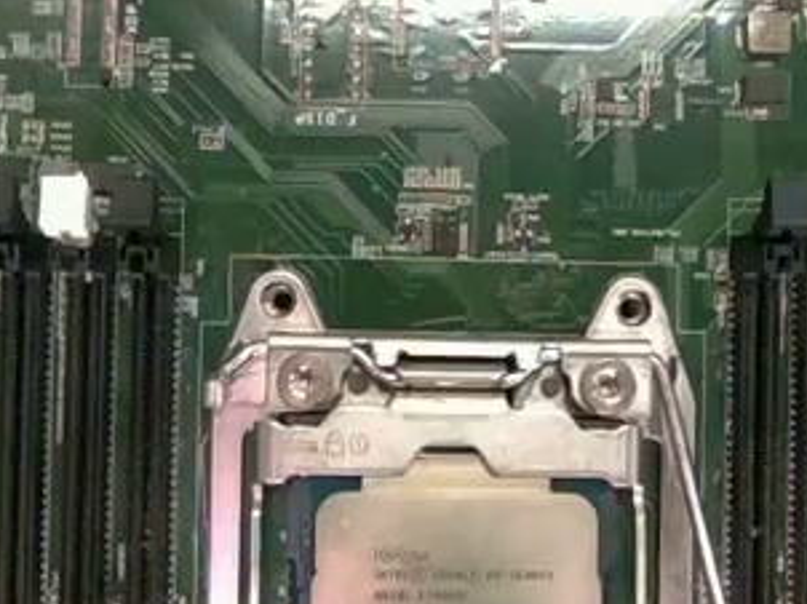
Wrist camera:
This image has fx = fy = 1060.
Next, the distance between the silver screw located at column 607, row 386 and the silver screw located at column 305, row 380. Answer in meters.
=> approximately 0.047 m
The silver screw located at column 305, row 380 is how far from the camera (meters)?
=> approximately 0.164 m
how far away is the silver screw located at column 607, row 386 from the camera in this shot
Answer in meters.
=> approximately 0.164 m
